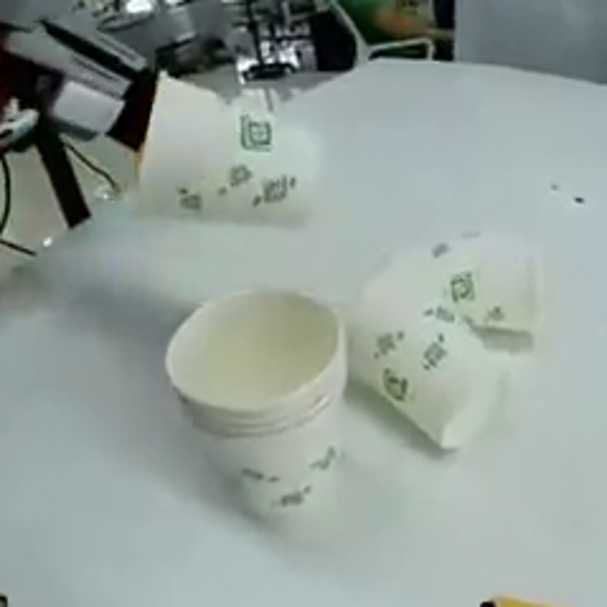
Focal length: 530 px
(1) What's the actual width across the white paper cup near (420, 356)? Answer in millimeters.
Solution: About 60 mm, judging by the image.
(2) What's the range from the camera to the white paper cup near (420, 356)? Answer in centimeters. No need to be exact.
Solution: Estimated at 26 cm.
